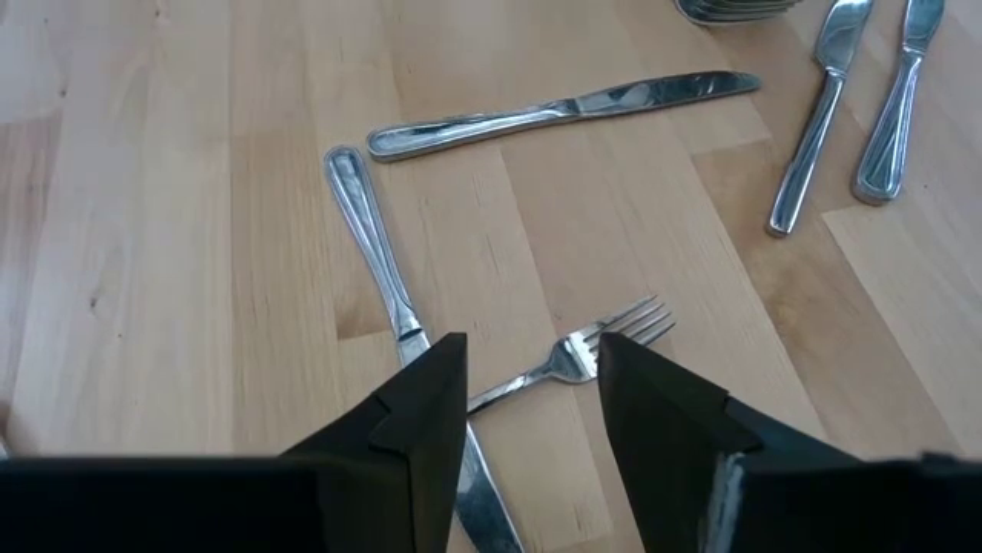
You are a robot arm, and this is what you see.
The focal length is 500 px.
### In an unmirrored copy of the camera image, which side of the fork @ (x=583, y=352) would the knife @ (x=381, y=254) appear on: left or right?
left

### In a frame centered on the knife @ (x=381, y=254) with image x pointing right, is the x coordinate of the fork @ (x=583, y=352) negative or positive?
positive

